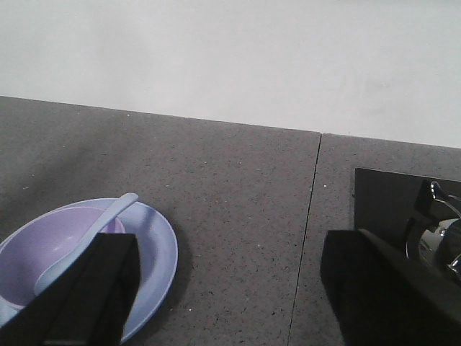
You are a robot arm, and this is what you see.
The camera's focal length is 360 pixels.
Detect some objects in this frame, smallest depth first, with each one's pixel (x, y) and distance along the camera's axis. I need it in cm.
black stove: [380, 289]; 8.5 cm
purple bowl: [40, 242]; 42.9 cm
shiny metal kettle: [439, 245]; 42.9 cm
light blue spoon: [57, 268]; 43.2 cm
blue plate: [157, 241]; 44.8 cm

